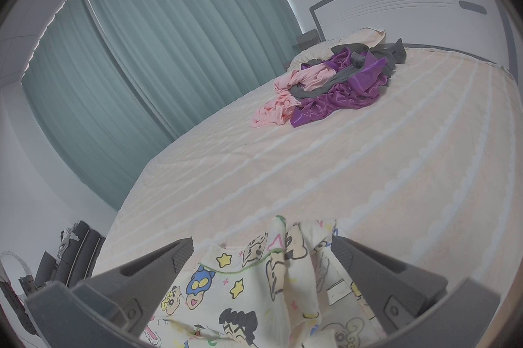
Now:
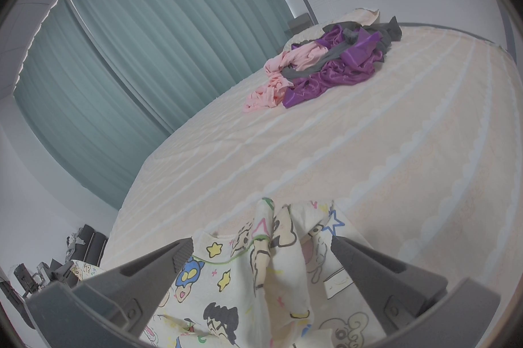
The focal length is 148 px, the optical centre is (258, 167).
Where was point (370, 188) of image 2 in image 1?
[369, 210]
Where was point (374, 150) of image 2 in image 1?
[374, 175]
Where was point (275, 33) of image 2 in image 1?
[283, 47]
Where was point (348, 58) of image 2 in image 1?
[355, 83]
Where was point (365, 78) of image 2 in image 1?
[370, 102]
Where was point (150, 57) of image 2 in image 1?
[160, 62]
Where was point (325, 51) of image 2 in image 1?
[333, 73]
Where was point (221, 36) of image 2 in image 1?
[230, 46]
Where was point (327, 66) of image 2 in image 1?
[334, 88]
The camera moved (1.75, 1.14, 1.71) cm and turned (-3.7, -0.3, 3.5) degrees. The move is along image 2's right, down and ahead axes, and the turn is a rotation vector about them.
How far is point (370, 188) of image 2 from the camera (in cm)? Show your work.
In image 1: (369, 210)
Lens distortion: too large to triangulate
Estimated depth ≈ 13.1 cm
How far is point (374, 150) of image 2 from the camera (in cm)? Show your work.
In image 1: (374, 175)
Lens distortion: too large to triangulate
Estimated depth ≈ 15.3 cm
